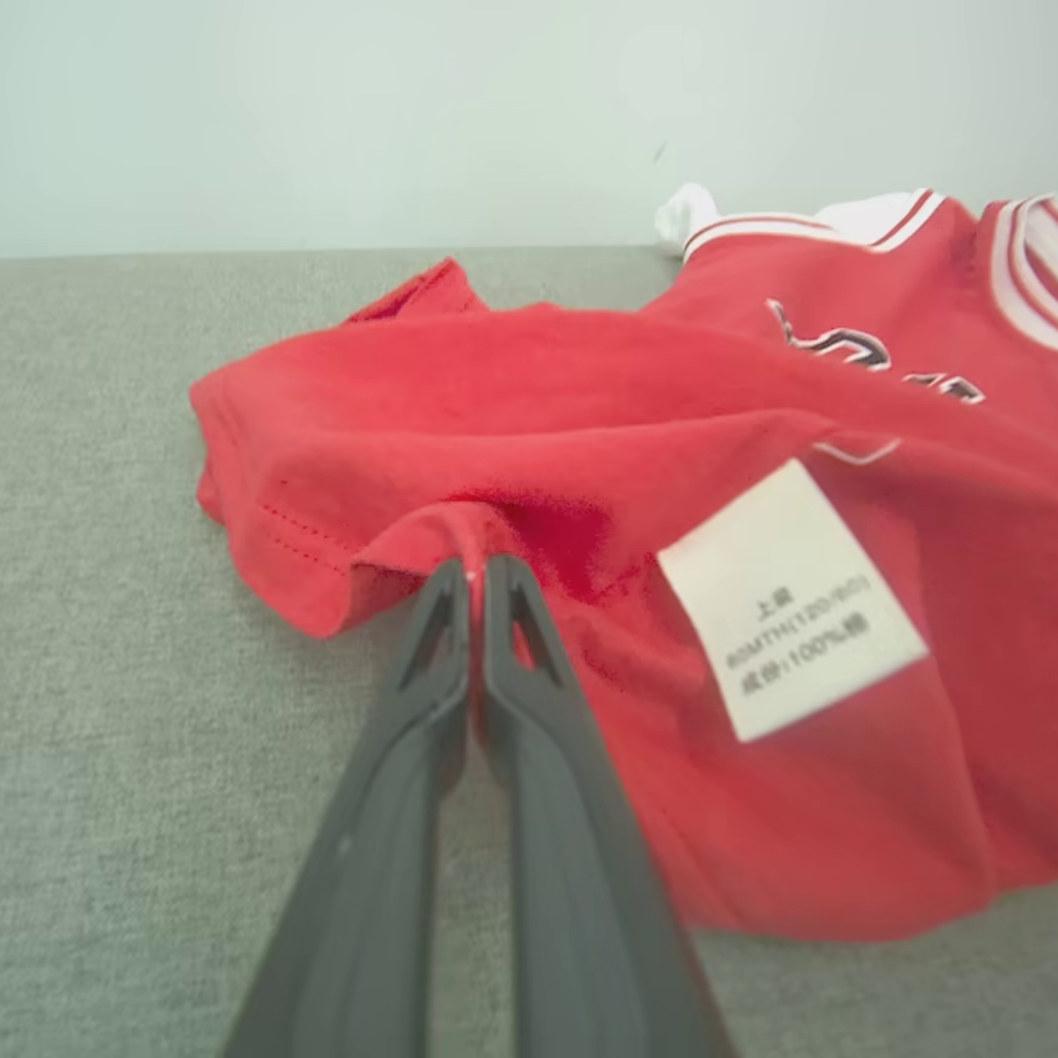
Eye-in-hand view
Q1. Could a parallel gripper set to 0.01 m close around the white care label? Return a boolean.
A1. false

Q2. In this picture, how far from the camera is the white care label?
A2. approximately 0.101 m

